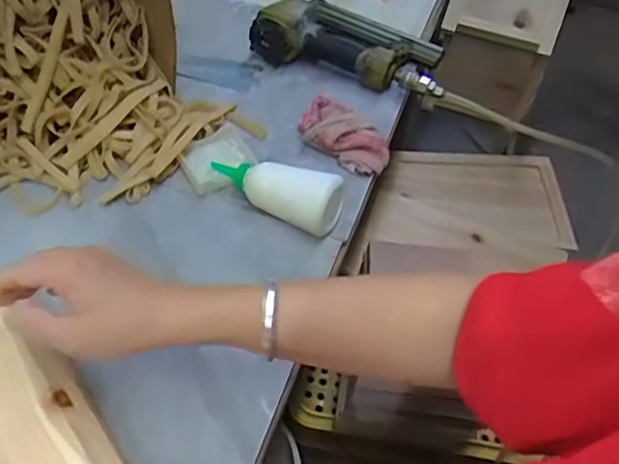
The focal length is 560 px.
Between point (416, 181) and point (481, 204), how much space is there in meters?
0.134

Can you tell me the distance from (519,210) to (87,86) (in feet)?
2.684

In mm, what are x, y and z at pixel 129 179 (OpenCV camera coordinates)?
(-196, -58, 613)

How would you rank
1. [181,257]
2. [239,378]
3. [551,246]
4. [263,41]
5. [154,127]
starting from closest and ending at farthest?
[239,378] → [181,257] → [154,127] → [263,41] → [551,246]

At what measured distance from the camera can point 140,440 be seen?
0.460 meters

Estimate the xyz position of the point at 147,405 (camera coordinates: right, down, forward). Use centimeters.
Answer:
(-13.6, 14.6, 47.4)

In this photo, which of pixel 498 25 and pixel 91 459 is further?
pixel 498 25

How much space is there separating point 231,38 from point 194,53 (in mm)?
57

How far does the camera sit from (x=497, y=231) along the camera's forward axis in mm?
1069

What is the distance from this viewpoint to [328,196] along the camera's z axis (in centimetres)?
55.8

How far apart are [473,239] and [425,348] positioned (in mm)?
699

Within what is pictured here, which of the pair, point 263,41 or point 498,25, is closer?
point 263,41

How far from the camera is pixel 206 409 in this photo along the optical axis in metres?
0.476

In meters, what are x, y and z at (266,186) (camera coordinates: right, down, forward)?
(-0.045, -0.047, 0.589)

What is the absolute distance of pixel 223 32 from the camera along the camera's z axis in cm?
80.7

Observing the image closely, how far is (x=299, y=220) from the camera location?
581mm

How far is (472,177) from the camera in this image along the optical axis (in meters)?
1.162

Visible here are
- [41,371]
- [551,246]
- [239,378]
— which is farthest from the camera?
[551,246]

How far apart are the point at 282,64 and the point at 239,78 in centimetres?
6.5

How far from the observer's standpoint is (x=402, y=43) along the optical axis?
79.6cm

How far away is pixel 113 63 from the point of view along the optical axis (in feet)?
2.087

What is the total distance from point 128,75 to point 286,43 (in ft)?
0.696

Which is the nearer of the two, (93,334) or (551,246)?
(93,334)
